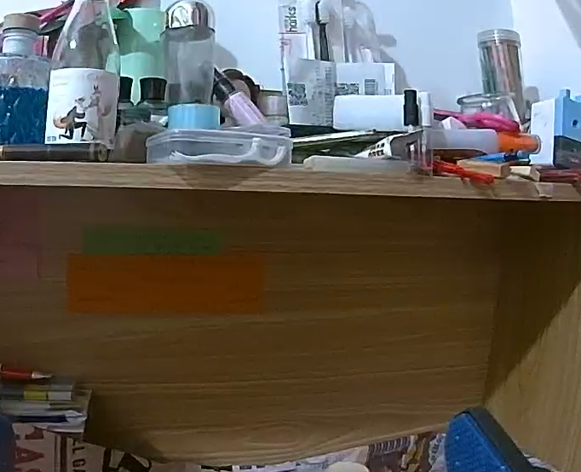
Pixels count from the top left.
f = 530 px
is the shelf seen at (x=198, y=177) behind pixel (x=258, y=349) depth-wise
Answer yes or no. No.
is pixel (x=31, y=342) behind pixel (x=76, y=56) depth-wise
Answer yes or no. Yes.
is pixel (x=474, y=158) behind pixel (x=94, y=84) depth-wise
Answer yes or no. Yes.
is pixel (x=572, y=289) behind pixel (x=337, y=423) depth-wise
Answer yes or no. No.
